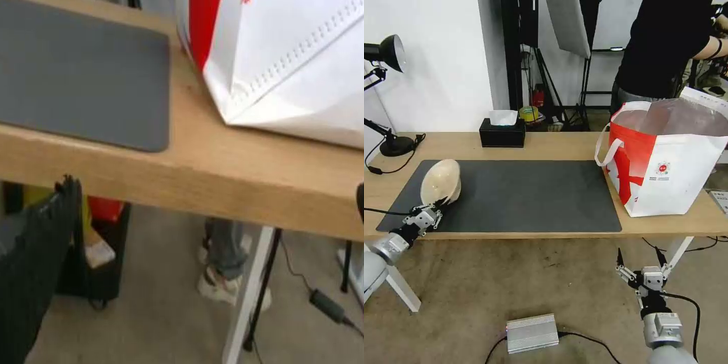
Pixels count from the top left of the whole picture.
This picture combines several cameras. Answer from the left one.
Depth comparison between the spot at pixel column 82, row 254 and the spot at pixel column 2, row 242: which is farther? Answer in a sentence.
Answer:
The spot at pixel column 82, row 254, it's more distant.
Estimate how far from the lens the takeout bag at column 348, row 38 is. Tell me briefly.
Answer:
Roughly 236 millimeters.
distance from camera to the spot at pixel column 172, row 238? Tell me briefly.
Answer:
Roughly 1508 millimeters.
Quick one: the spot at pixel column 17, row 74 nearer the lens than the spot at pixel column 119, row 18?
Answer:
yes
From the takeout bag at column 348, row 38, how far is the spot at pixel column 82, row 254? Tell me briefly.
Answer:
About 1077 millimeters, straight-line.
I'd like the distance from the camera to the spot at pixel column 128, row 341. Tell me briefly.
Answer:
Roughly 1072 millimeters.
The spot at pixel column 271, row 362 — depth? Tell me briefly.
Answer:
Somewhere near 1114 millimeters.
